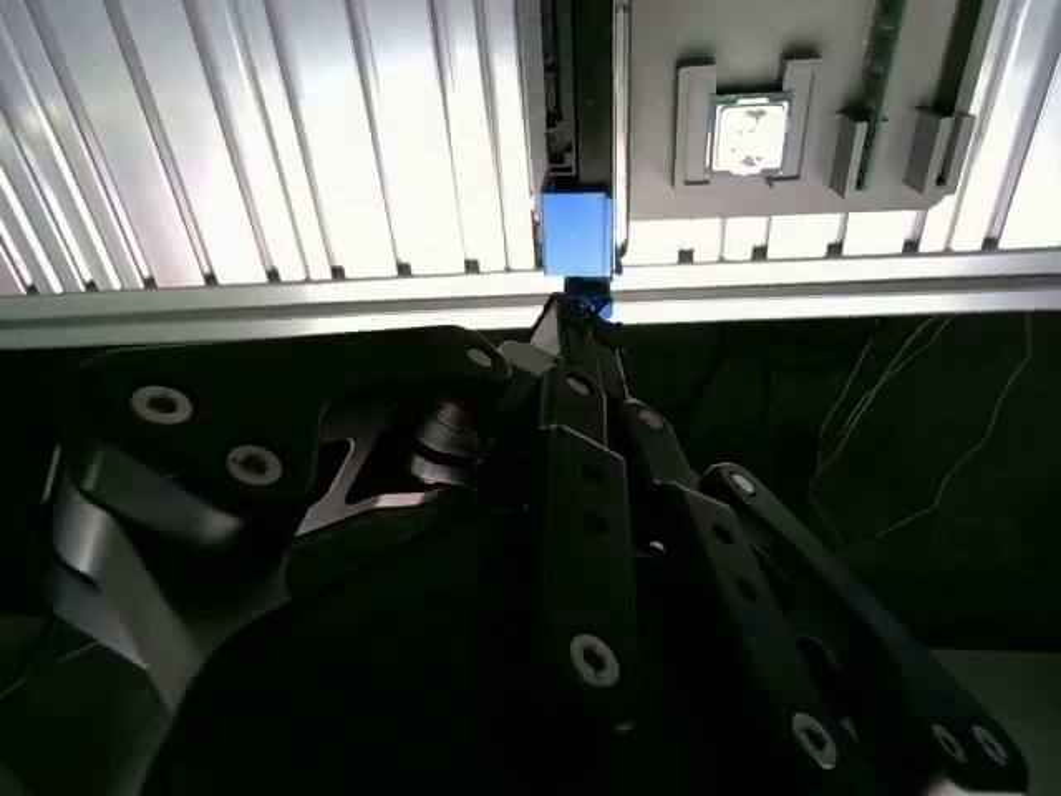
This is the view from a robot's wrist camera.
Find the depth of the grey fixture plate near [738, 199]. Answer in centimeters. It's 33cm away.
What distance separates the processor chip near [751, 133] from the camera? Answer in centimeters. Close to 30cm.
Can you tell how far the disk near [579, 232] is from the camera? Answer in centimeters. I'd say 19cm.
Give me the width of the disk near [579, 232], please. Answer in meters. Close to 0.02m.
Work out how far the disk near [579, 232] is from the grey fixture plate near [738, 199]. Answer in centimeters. Best guess: 17cm.
